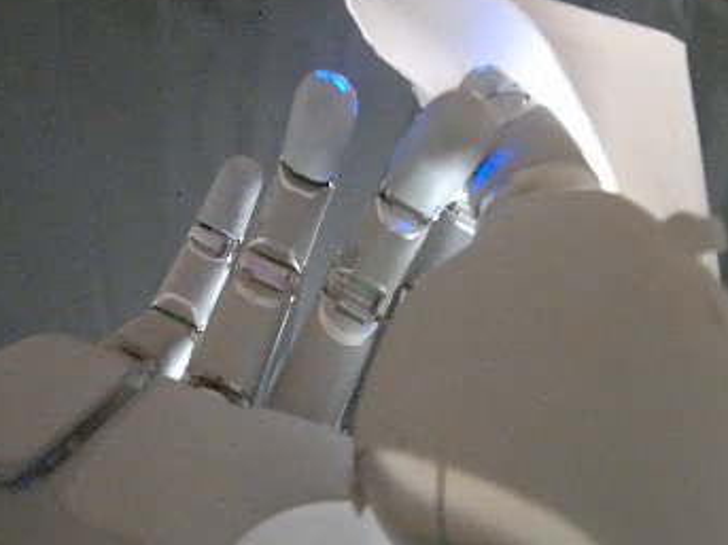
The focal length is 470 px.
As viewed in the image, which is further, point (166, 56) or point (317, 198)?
point (166, 56)

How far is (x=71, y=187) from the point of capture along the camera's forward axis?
0.581 meters

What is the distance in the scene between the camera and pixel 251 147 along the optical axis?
55.0 cm

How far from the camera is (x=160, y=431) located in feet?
0.202

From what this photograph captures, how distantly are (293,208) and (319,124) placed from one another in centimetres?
2.1

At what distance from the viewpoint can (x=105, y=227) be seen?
616mm

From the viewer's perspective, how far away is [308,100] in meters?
0.103

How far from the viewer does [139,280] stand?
66.6 cm

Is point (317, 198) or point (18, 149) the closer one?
point (317, 198)

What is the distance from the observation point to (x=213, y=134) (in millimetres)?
541

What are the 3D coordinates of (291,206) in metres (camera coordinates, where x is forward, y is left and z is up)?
(0.116, 0.018, 0.015)

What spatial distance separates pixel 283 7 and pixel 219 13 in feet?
0.209

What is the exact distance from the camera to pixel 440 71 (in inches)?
4.85

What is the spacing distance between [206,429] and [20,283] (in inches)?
30.97

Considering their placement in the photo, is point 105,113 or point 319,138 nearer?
point 319,138

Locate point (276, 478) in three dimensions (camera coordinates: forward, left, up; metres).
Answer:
(0.059, 0.011, -0.025)

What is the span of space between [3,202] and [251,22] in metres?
0.407
